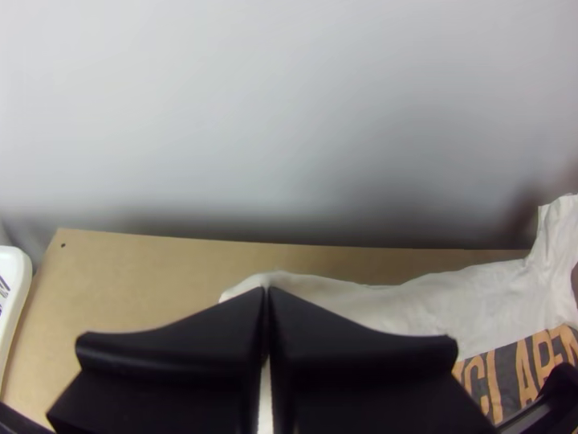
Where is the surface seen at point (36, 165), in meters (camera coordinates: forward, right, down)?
(0.316, -0.423, -0.092)

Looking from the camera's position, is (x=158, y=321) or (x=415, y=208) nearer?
(x=158, y=321)

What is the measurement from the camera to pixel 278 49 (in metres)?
0.26

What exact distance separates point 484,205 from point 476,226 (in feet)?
0.19

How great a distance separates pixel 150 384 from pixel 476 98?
44.2 centimetres

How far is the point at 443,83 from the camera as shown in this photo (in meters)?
0.29

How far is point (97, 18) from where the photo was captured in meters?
0.20

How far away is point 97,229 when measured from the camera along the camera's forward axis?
1.338ft

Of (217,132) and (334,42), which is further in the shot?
(217,132)

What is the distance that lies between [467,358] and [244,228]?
0.36 meters

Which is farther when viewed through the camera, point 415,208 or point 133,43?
point 415,208

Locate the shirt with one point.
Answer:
(413, 309)

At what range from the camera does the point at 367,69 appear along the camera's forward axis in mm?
282

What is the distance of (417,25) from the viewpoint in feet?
0.79

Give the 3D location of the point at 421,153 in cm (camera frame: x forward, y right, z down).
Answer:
(36.3, 19.3, -9.2)

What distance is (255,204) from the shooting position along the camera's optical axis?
405mm

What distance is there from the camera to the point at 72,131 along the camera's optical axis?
29.3cm

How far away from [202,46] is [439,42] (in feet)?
0.92
